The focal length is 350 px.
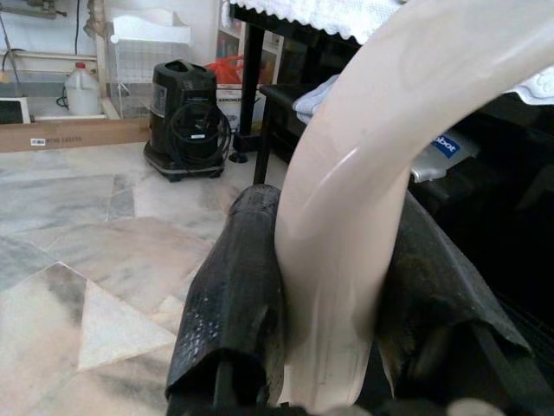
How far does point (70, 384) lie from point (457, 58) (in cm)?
88.7

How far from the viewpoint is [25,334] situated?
774 mm

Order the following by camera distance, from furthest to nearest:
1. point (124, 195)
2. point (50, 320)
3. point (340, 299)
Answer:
point (124, 195) > point (50, 320) > point (340, 299)

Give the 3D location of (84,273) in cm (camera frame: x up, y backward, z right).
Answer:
(-19.6, -93.1, -52.5)

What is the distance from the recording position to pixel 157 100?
1307 millimetres

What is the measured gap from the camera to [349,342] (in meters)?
0.072

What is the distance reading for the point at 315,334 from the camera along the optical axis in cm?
6.8

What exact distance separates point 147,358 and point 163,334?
0.212 feet

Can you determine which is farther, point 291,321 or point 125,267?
point 125,267

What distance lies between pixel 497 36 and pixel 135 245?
1.104m

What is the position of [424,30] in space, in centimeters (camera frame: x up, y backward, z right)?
(3.7, -7.6, 3.2)

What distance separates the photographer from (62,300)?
858 millimetres

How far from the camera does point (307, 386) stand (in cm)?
7.6

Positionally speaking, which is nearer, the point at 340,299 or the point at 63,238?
the point at 340,299

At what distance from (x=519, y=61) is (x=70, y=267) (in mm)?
1085

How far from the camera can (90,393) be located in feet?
2.304

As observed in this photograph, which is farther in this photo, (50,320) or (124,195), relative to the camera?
(124,195)

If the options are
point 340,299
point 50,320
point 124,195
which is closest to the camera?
point 340,299

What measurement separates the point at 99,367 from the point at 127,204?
595mm

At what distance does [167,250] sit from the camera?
1061 millimetres

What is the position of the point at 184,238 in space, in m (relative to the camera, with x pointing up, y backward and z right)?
(-0.121, -1.115, -0.303)

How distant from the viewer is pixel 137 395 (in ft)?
2.337

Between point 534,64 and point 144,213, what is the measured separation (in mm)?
1223
